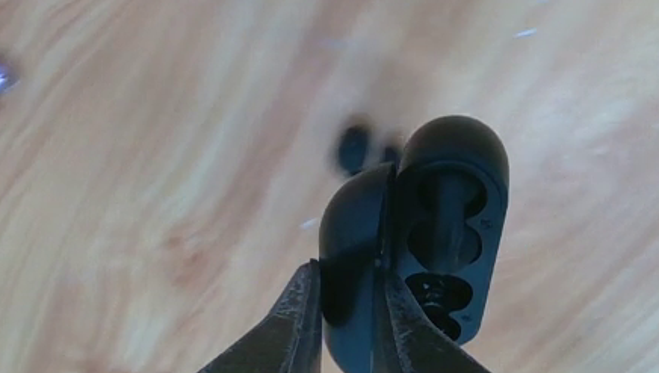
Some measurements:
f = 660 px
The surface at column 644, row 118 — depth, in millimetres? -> Maybe 216 mm.
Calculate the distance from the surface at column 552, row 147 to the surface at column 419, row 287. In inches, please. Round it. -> Estimated: 4 in.
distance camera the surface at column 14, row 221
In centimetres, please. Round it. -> Somewhere near 28 cm.
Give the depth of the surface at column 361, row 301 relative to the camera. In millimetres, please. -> The surface at column 361, row 301 sits about 136 mm away.
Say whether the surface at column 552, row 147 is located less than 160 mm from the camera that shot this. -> nope
